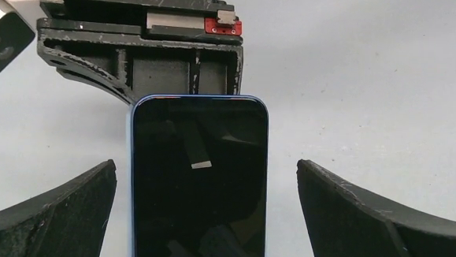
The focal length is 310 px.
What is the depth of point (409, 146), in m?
0.271
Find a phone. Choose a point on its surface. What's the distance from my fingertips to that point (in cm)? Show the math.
Where the fingertips would meet: at (206, 165), depth: about 14.9 cm
Phone: at (199, 153), depth: about 15.2 cm
Forward = object depth - fingertip depth = 15.2 - 14.9 = 0.3 cm
Right of the fingertips: about -0.3 cm
Down from the fingertips: about -0.6 cm
Total distance = sqrt(forward^2 + right^2 + down^2) = sqrt(0.3^2 + (-0.3)^2 + (-0.6)^2) = 0.7 cm
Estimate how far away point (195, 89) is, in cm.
16.0
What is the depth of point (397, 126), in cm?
27.9
